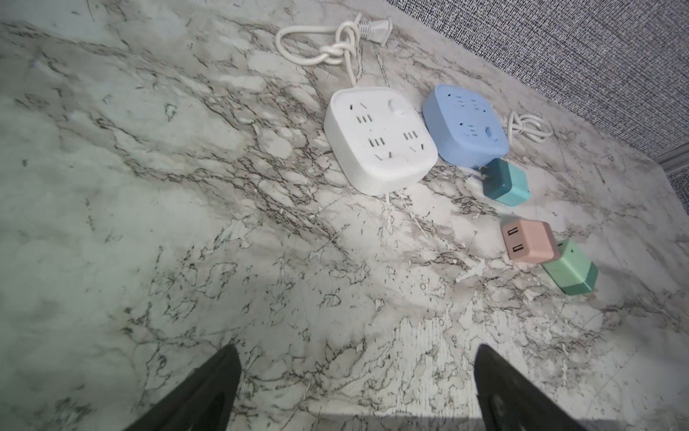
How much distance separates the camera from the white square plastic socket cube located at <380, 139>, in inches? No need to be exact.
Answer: 9 inches
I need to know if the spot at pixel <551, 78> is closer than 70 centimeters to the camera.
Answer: yes
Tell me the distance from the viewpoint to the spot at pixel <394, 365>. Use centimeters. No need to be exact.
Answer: 18 centimeters
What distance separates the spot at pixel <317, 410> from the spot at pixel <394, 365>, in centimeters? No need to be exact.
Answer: 6 centimeters
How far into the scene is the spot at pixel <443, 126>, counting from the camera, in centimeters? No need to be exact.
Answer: 27 centimeters
